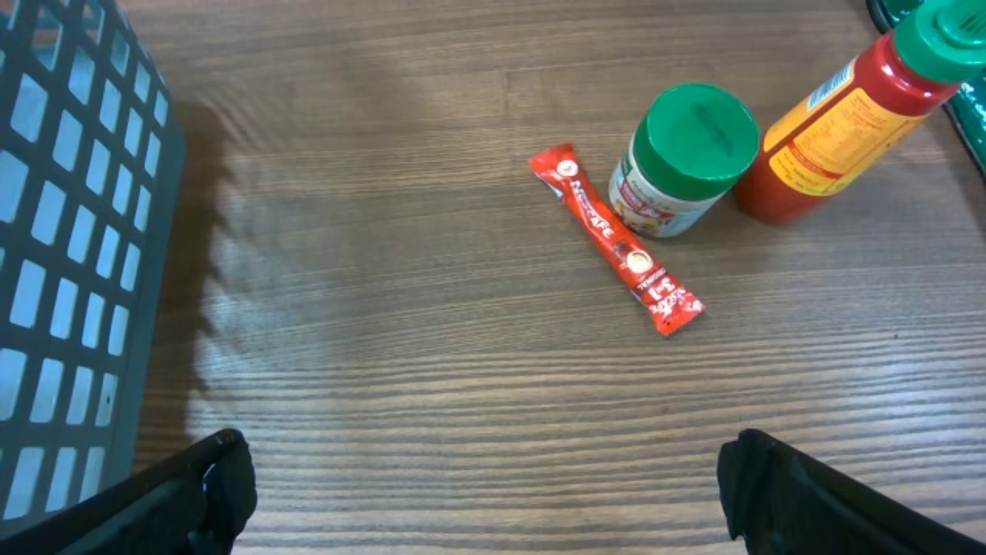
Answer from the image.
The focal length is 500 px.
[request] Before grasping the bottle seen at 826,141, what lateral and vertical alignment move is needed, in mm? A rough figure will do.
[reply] 188 millimetres right and 19 millimetres up.
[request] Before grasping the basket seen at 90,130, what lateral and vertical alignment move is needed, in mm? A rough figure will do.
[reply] 197 millimetres left and 31 millimetres up.
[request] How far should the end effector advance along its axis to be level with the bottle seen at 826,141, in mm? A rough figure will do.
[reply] 215 millimetres.
